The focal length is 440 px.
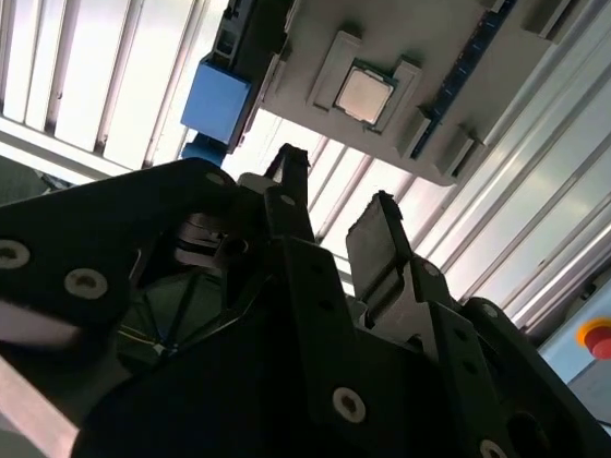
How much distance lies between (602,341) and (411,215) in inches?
7.84

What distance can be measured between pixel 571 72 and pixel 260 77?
260 mm

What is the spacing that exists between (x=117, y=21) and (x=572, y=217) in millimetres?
396

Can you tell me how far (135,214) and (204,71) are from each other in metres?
0.092

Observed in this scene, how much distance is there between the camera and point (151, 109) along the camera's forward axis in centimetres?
33.2

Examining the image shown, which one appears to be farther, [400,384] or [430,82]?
[430,82]

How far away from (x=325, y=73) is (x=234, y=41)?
149 millimetres

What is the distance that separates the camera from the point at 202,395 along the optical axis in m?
0.064

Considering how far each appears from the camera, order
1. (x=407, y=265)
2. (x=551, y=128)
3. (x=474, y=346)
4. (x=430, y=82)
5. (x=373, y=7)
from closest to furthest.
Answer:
(x=474, y=346) < (x=407, y=265) < (x=373, y=7) < (x=430, y=82) < (x=551, y=128)

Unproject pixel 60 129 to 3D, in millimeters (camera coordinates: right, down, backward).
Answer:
(-196, -80, -342)

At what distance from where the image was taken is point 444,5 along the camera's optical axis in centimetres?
27.8

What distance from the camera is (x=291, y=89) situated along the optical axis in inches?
12.19

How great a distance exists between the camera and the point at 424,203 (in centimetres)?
37.0

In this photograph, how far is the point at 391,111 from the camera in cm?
31.1

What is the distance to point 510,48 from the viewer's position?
0.291 metres

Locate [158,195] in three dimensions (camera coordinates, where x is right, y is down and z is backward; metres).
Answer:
(-0.032, -0.007, -0.094)

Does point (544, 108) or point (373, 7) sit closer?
point (373, 7)

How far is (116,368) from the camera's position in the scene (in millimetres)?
68

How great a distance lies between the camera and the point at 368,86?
0.984ft

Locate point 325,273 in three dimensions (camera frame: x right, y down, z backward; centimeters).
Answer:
(0.4, 0.9, -9.0)

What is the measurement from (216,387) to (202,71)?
12.7 cm

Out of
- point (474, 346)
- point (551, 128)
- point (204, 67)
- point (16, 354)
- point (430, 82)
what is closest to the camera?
point (16, 354)

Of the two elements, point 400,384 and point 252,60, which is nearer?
point 400,384
